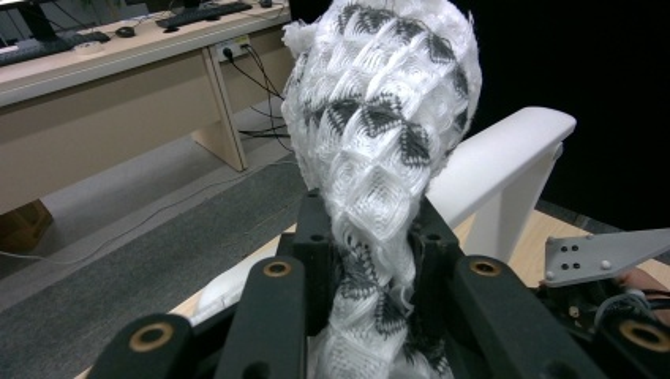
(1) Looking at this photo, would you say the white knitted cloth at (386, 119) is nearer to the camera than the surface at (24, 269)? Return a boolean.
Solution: true
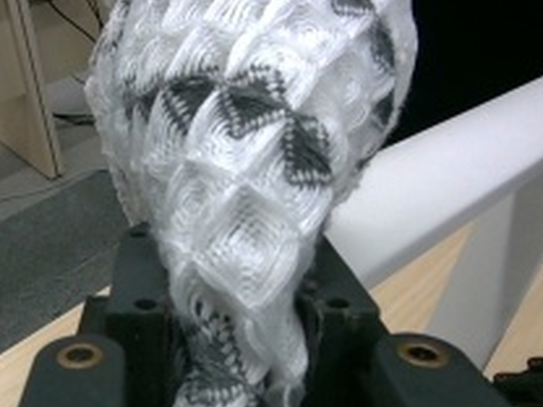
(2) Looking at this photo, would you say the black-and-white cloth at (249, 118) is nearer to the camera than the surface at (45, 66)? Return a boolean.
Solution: true
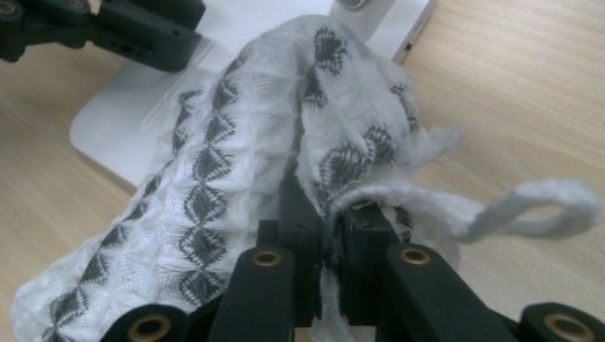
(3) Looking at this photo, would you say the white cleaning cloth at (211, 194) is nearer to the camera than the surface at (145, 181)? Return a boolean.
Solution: true
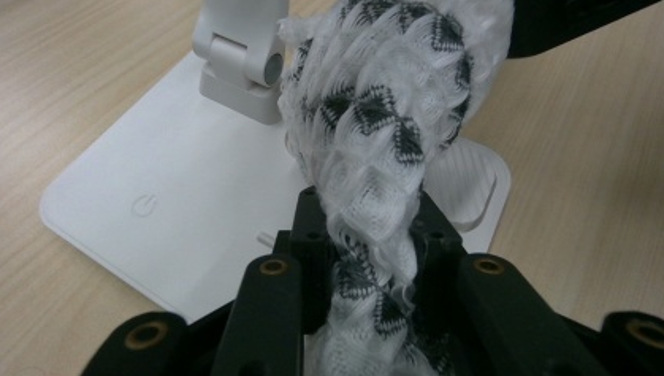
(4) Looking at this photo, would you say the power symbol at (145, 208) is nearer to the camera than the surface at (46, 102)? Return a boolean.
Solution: true
